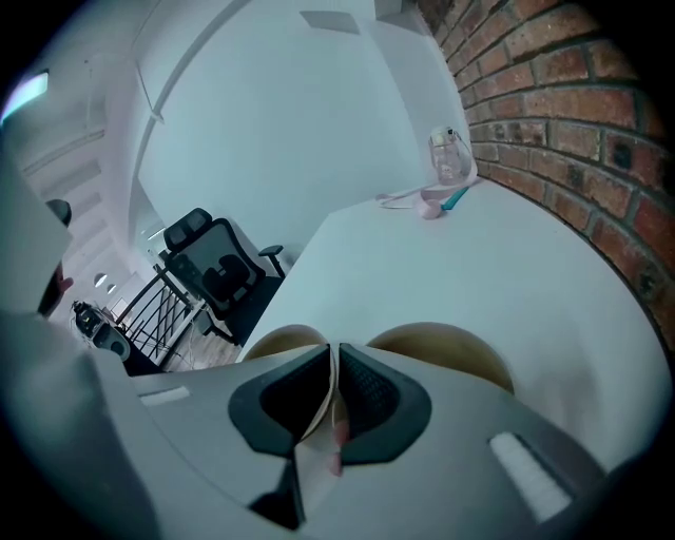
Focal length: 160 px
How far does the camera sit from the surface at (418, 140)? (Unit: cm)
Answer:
It's about 44.1 cm away.
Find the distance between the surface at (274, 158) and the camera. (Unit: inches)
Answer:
Around 27.6 in.
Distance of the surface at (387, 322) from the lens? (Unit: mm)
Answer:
179 mm, roughly.
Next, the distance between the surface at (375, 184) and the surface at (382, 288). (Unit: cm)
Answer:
I get 62.5 cm.
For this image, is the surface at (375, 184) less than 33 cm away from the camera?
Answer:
No.
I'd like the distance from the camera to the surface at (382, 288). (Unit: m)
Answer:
That's 0.224 m.
